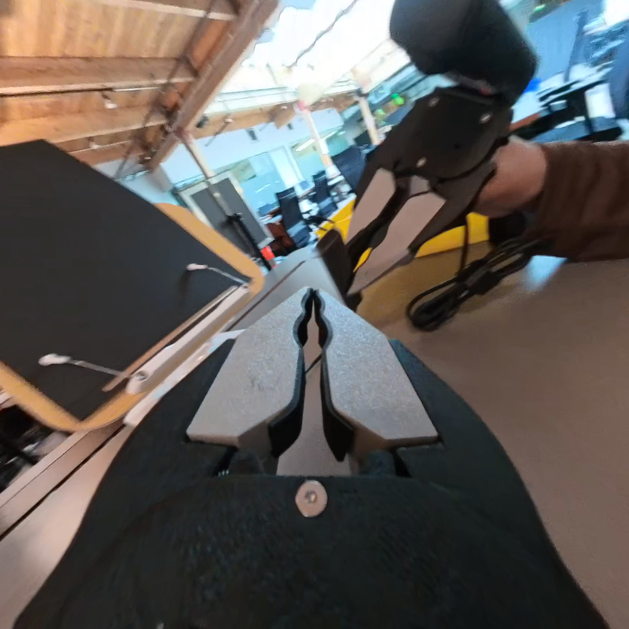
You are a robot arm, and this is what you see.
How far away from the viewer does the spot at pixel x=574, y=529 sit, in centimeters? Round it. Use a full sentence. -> Relative to the camera, the spot at pixel x=574, y=529 sits at a depth of 12 cm.
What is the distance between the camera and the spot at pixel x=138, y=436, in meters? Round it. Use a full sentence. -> From where the picture was taken, the spot at pixel x=138, y=436 is about 0.06 m away.
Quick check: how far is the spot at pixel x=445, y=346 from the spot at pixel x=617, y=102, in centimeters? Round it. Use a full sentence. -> The direct distance between the spot at pixel x=445, y=346 and the spot at pixel x=617, y=102 works out to 218 cm.
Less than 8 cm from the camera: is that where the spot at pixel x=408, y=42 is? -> no
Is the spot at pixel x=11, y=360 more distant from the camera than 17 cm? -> yes
